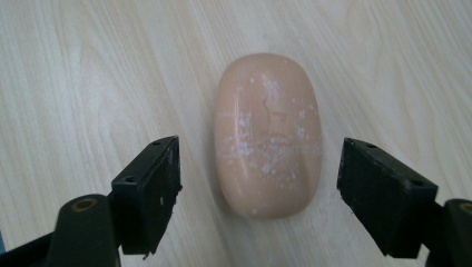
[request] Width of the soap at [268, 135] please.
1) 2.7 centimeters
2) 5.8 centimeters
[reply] 2) 5.8 centimeters
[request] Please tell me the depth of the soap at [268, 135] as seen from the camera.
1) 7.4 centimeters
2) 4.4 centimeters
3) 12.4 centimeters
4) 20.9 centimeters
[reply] 3) 12.4 centimeters
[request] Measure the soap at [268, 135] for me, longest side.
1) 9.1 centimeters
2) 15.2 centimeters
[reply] 1) 9.1 centimeters
